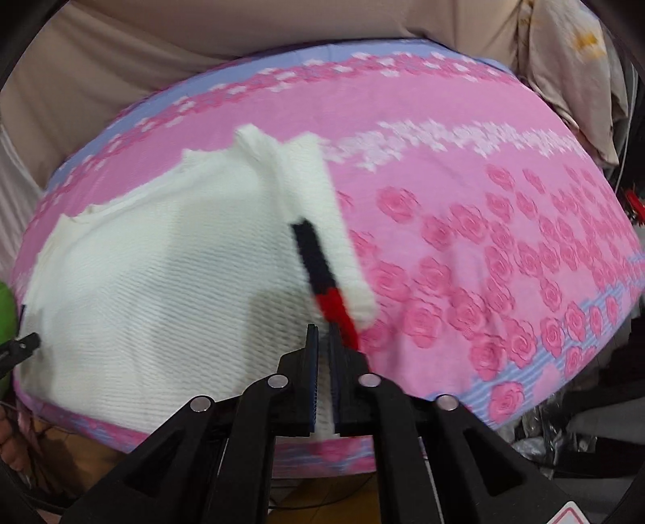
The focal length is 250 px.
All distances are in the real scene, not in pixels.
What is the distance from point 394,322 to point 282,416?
104 millimetres

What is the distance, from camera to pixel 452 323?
146 millimetres

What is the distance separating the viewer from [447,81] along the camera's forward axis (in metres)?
0.301

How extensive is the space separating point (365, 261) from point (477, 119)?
0.281 m

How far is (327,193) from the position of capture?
173mm

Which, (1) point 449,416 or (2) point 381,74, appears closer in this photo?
(1) point 449,416

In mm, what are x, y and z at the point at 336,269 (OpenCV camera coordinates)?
(8, 1, 143)

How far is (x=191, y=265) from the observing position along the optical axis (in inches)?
6.18

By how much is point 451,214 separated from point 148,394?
264 millimetres

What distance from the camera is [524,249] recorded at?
163mm

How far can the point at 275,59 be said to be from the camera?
0.398 meters

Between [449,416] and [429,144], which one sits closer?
[449,416]

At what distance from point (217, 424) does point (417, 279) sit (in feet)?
0.480

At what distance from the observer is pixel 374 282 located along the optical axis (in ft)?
0.541

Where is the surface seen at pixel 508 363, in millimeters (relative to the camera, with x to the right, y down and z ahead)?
(128, 65, 127)

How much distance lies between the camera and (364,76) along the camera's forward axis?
313 mm

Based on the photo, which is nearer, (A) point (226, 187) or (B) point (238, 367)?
(B) point (238, 367)

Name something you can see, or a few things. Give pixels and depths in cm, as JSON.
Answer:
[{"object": "pink cover", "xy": [504, 242], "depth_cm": 16.8}, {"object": "sweater", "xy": [161, 282], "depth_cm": 15.3}]
